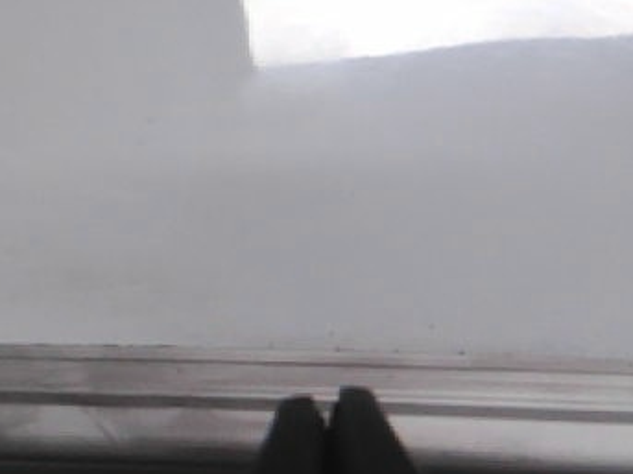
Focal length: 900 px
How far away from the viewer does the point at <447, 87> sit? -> 19.3 cm from the camera.
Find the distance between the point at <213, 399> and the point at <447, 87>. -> Best guess: 8.1 cm.
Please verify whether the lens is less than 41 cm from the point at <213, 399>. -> Yes
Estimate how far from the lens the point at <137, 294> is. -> About 18.8 cm.
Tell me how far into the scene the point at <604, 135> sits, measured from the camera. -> Looks like 18.8 cm.
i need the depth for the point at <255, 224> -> The depth is 19.1 cm.
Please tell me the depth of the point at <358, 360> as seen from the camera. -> Its depth is about 18.4 cm.
